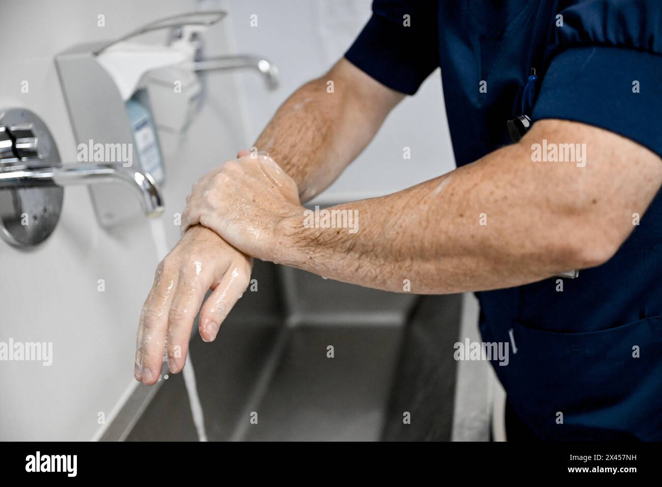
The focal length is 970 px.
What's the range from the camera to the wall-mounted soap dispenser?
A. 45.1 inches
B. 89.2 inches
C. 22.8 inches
A.
